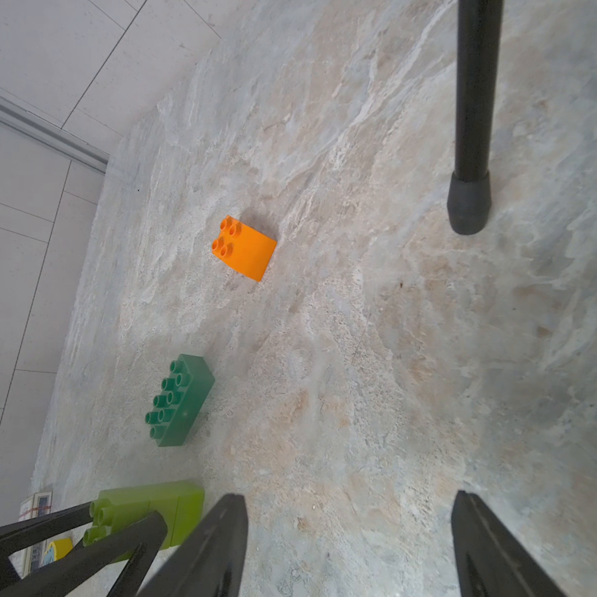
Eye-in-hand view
1. need width of the dark green brick
About 0.035 meters
2. Depth comparison between the dark green brick and the green block: which is farther?
The dark green brick
